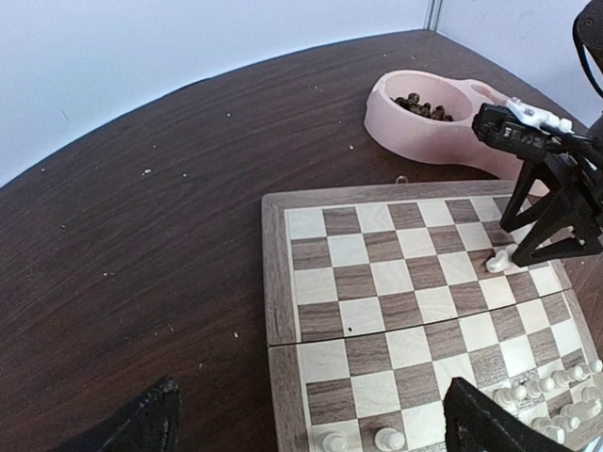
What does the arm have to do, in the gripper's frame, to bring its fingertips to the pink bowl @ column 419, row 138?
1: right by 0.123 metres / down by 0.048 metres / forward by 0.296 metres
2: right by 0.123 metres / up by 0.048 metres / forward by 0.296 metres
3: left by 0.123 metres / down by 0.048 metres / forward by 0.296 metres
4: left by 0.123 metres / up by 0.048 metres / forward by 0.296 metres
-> 2
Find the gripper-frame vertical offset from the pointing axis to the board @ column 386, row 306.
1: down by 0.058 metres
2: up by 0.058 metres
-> 1
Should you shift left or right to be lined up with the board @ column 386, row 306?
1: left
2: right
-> 2
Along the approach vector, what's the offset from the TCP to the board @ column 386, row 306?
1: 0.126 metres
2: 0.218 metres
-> 1
